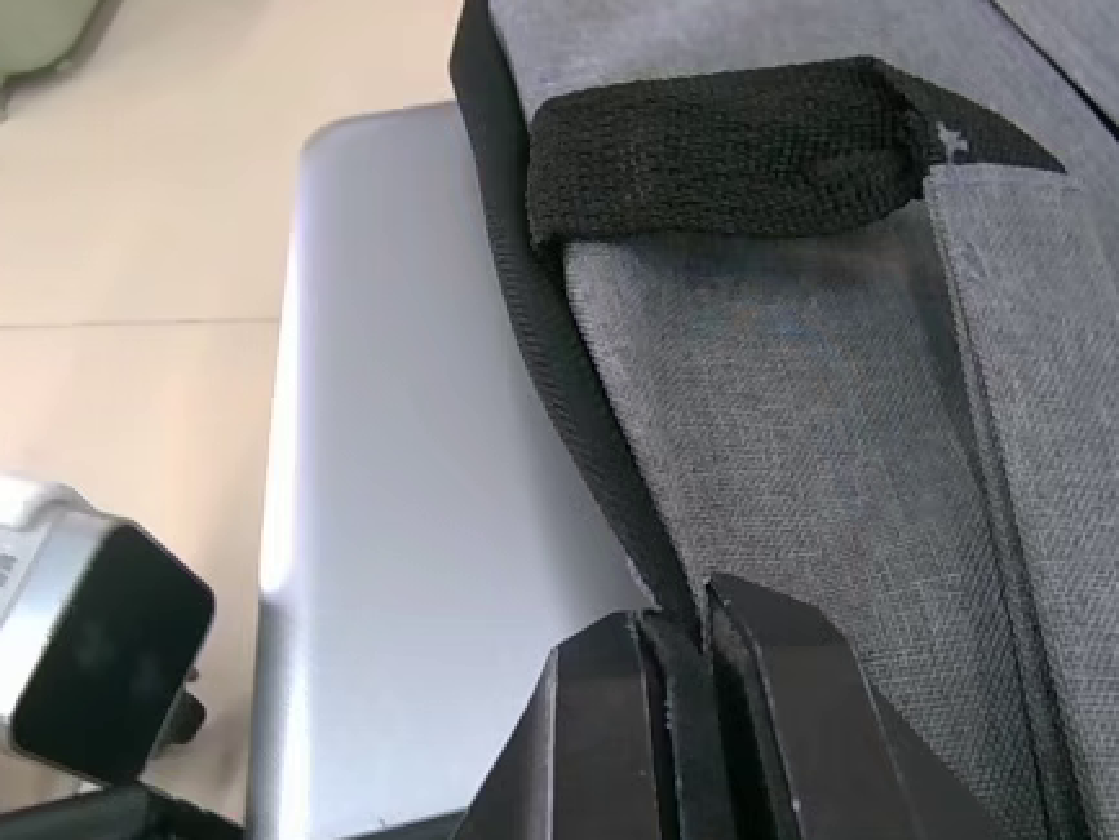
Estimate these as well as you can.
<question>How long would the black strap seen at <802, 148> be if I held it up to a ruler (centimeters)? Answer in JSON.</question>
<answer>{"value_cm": 6.3}</answer>
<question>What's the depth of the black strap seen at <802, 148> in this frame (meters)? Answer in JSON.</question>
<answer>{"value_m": 0.130}</answer>
